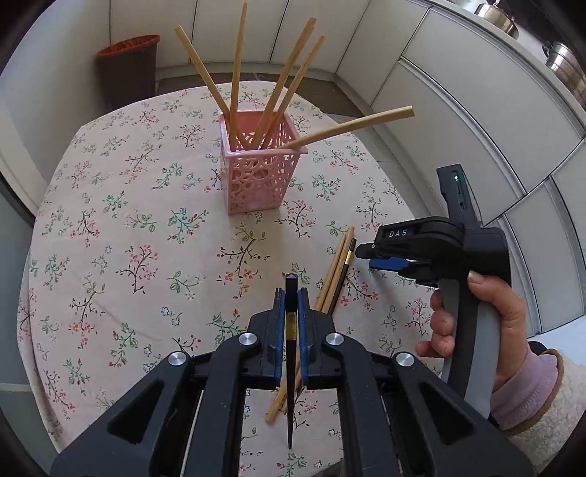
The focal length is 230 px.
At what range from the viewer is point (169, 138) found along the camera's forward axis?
0.290 metres

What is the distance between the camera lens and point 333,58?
3.100ft

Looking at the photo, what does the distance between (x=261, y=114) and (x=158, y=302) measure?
0.228 m

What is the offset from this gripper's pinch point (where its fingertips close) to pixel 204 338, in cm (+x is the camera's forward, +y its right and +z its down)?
(6.4, -8.6, 6.1)

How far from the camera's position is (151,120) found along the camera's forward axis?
0.295 meters

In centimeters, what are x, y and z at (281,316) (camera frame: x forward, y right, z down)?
(9.8, -0.5, 3.4)

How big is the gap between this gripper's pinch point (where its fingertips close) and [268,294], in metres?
0.109

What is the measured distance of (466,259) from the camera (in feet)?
0.415

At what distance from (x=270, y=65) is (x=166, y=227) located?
3.759ft

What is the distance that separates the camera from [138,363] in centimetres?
16.1

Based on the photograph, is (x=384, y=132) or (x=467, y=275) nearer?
(x=467, y=275)

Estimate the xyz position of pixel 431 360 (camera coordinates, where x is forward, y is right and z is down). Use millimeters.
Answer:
(245, 198, 173)

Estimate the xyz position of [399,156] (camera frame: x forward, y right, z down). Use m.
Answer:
(0.875, 0.473, -0.370)

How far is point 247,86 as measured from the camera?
387 mm

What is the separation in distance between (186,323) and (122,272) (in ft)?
0.309

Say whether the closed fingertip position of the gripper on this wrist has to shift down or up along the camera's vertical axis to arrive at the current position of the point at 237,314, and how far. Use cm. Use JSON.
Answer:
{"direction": "down", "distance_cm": 4.0}

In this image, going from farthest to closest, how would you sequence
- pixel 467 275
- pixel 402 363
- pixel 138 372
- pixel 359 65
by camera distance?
pixel 359 65 > pixel 138 372 > pixel 467 275 > pixel 402 363

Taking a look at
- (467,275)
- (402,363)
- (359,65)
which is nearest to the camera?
(402,363)

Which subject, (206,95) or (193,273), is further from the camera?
(206,95)

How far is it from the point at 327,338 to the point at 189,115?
0.397 metres

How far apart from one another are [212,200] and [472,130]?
2.600 ft

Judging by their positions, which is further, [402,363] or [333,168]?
[333,168]

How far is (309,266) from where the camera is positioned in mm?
261

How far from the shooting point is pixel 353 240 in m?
0.291

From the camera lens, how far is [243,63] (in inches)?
34.34

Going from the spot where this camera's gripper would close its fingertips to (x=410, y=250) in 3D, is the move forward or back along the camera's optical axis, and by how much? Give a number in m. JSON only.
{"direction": "forward", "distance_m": 0.044}

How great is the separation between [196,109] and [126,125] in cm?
13.4
